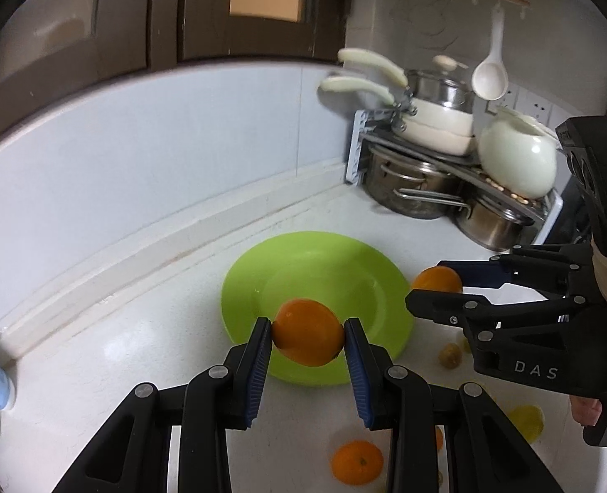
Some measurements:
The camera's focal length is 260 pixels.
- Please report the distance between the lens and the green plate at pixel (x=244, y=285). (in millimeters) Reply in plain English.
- The green plate at pixel (x=244, y=285) sits 286 millimeters from the camera.
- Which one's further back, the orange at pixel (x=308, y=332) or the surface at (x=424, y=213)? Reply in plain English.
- Of the orange at pixel (x=308, y=332) and the surface at (x=424, y=213), the one with the larger depth is the surface at (x=424, y=213).
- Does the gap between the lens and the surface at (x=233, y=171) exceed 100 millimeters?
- yes
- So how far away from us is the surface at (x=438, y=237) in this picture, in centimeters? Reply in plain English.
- From where the picture was taken, the surface at (x=438, y=237) is about 41.1 centimeters away.
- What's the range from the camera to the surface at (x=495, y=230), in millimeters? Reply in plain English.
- The surface at (x=495, y=230) lies at roughly 371 millimeters from the camera.
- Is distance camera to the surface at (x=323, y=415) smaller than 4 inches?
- no
